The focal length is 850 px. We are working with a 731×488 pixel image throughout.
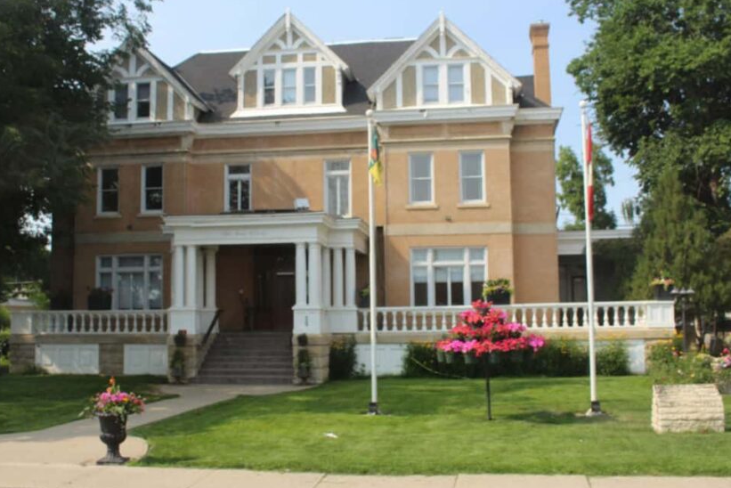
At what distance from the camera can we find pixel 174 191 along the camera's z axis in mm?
29490

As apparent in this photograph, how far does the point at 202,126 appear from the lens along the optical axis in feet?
96.2

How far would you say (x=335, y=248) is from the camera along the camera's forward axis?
2564 cm

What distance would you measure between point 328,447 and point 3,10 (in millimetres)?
13131

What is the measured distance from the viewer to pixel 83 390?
70.8ft

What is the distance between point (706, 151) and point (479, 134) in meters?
8.71

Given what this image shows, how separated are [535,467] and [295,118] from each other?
20059mm

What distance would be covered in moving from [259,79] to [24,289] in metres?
28.6

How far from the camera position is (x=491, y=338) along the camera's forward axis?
15.0 meters

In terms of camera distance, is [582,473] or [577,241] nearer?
[582,473]

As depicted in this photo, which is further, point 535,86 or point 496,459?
point 535,86

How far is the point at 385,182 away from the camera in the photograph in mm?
28668

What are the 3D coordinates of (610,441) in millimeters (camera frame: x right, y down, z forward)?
(3586, 2888, 12536)

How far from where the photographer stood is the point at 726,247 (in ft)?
93.7

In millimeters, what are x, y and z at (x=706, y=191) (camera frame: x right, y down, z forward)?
(13344, -2079, 33338)

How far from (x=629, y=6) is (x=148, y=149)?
19.1 meters

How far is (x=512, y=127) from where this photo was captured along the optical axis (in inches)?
1111

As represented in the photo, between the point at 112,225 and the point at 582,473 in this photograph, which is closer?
the point at 582,473

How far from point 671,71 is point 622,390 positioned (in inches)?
617

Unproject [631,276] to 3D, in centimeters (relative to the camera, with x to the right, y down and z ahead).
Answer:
(938, 114, 3005)

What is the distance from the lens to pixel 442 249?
28525 millimetres
